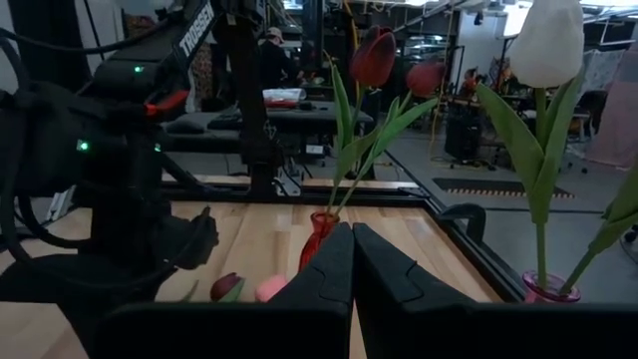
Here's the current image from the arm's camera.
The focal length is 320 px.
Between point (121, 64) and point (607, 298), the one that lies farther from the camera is point (607, 298).
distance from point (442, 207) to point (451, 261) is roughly 7 in
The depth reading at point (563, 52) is 6 in.
